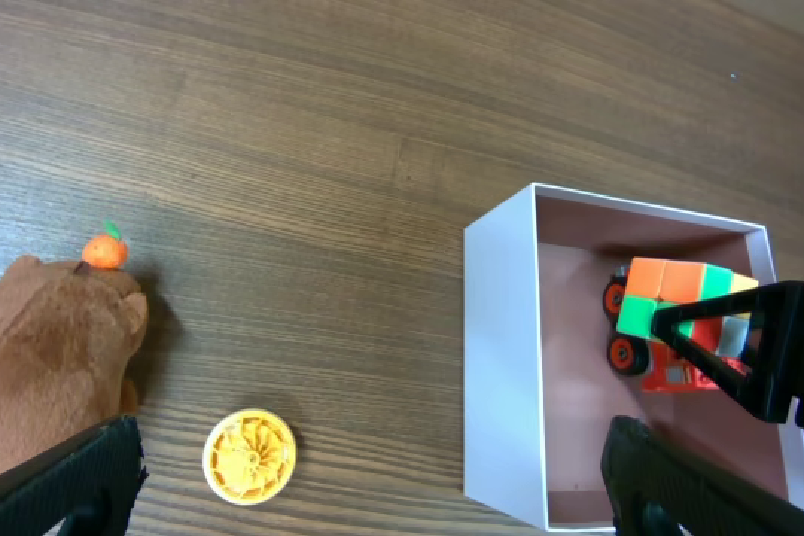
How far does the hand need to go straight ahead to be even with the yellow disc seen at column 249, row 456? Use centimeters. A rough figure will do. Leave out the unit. 13
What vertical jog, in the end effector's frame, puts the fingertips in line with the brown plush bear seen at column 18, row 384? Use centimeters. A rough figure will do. down by 6
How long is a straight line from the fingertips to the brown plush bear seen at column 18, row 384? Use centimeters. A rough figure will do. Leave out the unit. 18
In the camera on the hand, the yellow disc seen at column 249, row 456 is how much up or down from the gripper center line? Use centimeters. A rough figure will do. down by 14
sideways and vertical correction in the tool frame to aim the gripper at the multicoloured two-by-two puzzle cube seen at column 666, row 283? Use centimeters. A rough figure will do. right by 19, down by 7
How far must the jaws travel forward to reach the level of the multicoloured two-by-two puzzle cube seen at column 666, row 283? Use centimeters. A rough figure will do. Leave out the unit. 21
